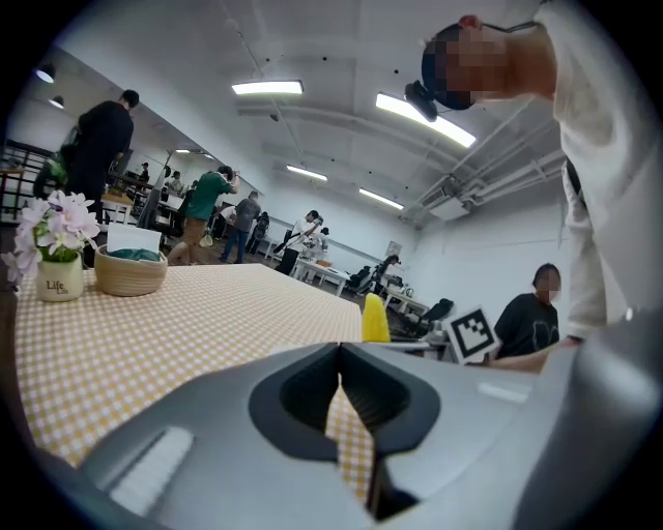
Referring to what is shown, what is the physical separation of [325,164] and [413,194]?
8.390 feet

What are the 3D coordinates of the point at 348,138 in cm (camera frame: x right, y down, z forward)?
(30.7, -268.3, 277.7)

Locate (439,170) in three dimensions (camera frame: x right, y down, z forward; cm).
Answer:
(200.5, -179.3, 237.0)

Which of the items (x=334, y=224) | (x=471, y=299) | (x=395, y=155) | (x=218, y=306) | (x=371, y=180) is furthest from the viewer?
(x=334, y=224)

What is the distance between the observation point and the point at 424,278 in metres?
3.70

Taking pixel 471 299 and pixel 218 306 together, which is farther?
pixel 471 299

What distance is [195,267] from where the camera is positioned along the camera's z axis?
544 mm

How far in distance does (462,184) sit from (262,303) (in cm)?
356.0

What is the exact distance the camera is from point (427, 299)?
3224 millimetres

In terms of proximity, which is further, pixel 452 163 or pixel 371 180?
pixel 371 180

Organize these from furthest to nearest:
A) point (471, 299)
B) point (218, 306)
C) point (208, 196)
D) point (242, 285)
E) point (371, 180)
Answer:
point (371, 180), point (471, 299), point (208, 196), point (242, 285), point (218, 306)

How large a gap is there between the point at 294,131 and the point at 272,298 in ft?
13.53

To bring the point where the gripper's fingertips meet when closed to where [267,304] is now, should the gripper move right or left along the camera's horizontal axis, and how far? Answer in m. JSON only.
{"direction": "left", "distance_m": 0.267}

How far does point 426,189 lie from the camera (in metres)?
3.29

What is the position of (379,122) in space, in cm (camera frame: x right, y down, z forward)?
(78.1, -244.0, 207.8)

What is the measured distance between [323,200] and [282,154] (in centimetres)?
195.4

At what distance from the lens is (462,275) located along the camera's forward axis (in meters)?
2.40

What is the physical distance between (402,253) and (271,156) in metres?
5.19

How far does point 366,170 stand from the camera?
3620 millimetres

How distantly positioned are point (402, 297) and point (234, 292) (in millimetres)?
3272

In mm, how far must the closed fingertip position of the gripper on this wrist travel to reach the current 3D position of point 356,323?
703

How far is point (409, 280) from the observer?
4.48 m

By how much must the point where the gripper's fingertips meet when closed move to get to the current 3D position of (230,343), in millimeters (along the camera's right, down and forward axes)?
(-243, 126, 185)

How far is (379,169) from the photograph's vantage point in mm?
3374

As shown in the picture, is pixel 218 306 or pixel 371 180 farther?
pixel 371 180

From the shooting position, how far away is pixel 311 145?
11.057 ft

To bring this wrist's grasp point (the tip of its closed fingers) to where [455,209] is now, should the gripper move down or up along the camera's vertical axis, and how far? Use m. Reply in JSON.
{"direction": "up", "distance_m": 1.174}
